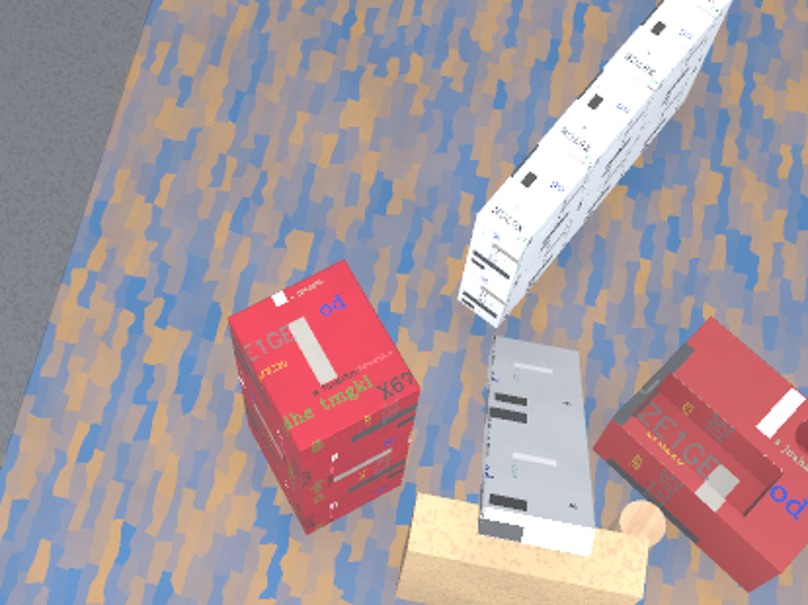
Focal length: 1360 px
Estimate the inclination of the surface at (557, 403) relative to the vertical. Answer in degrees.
42 deg.
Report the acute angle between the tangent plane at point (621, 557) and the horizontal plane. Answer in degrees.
0 deg.
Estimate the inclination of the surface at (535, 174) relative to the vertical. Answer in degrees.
90 deg.
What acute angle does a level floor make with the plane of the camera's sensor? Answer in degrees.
21 deg.
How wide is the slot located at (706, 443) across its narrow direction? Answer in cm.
4.1 centimetres.
